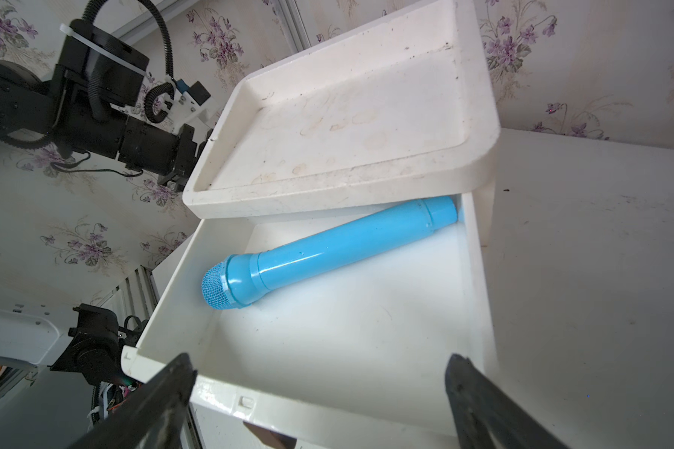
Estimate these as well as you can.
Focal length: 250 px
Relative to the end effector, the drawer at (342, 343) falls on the right.
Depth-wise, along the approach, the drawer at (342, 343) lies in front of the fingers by three inches.
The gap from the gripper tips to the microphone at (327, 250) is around five inches.
